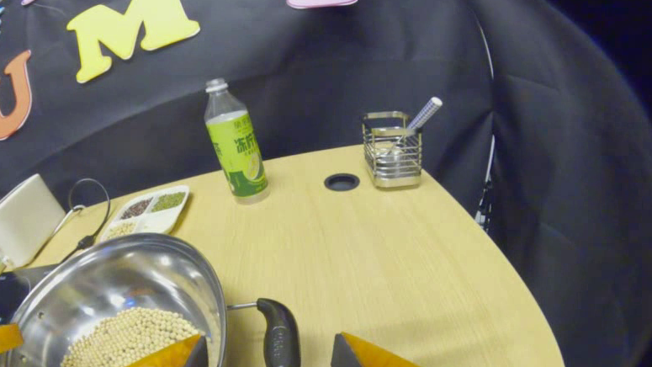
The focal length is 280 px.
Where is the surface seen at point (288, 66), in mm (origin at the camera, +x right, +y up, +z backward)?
(-69, 316, -584)

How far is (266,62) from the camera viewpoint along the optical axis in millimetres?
569

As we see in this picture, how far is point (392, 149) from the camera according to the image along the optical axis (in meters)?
0.365

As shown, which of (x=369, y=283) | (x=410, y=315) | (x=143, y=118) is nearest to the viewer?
(x=410, y=315)

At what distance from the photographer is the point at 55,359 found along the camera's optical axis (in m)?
0.112

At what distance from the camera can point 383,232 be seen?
302mm

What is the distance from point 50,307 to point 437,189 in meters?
0.534

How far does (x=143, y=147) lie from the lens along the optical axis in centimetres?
59.1

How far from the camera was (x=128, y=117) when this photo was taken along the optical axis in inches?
21.55

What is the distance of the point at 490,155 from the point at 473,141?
0.301ft

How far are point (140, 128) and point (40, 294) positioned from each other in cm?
54.3

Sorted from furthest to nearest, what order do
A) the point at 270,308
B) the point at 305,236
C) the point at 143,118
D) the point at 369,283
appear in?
the point at 143,118 > the point at 305,236 > the point at 369,283 > the point at 270,308

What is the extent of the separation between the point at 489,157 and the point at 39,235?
125.0 centimetres

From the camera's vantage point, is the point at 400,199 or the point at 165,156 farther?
the point at 165,156

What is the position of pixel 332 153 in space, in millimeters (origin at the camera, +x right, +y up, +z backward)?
(15, 69, -546)

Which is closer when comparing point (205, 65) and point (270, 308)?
point (270, 308)

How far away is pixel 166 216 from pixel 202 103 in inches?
14.02

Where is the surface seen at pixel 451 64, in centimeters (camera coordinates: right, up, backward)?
(34.6, 37.1, -59.5)

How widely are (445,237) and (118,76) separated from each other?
78.1 centimetres

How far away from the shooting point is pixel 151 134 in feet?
1.912

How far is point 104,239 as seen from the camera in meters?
0.334

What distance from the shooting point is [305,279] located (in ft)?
0.818

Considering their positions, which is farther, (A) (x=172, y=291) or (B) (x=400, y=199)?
(B) (x=400, y=199)
